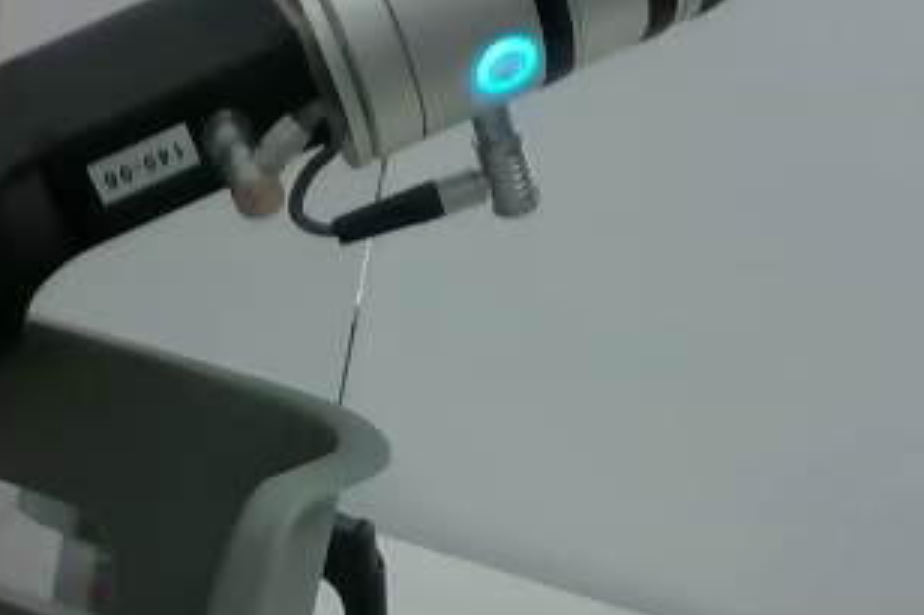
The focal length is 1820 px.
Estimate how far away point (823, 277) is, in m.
0.873
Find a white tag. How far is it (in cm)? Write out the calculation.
Position in the image: (148, 169)
Edge pixels: (93, 188), (194, 142)
Span in pixels = √((194 - 93)² + (188 - 142)²) = 111 px
True span ≈ 2.3 cm
Distance from the camera = focal length · true span / span in pixels = 1820 · 2.3 / 111 = 37.7 cm
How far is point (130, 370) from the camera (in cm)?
38.5
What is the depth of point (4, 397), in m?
0.400
